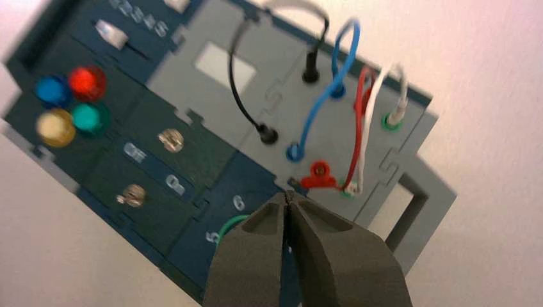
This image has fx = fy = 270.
**For this image, determine the depth of the surface at <68, 127>. Measure in millimetres.**
Roughly 231 mm from the viewpoint.

**Quick sanity check: the surface at <392, 56> more than 200 mm out from the camera? Write 1 for yes and 0 for no.**
1

**how far away is the surface at <23, 146> from the camera in this shot
Measure in millimetres.**
Roughly 241 mm from the viewpoint.

**Measure how far the surface at <68, 127> and the surface at <374, 48> are from each other. Measure in millimetres.**
I get 305 mm.

